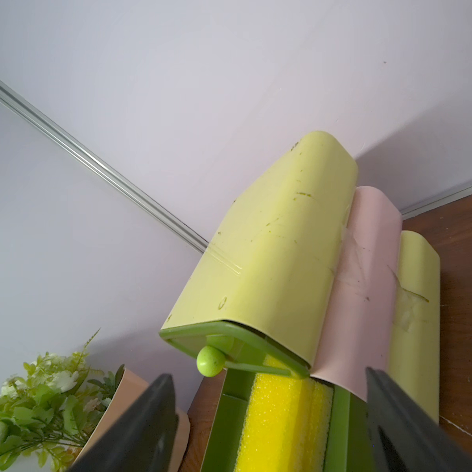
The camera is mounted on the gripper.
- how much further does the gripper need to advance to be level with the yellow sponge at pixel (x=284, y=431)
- ~6.4 cm.
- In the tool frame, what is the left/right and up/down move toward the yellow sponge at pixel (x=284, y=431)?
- Right 1.8 cm and down 14.1 cm.
